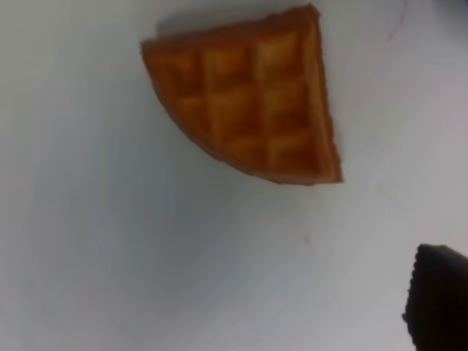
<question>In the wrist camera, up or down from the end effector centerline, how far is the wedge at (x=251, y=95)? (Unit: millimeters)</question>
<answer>8 millimeters up</answer>
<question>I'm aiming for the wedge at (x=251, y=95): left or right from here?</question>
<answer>right</answer>
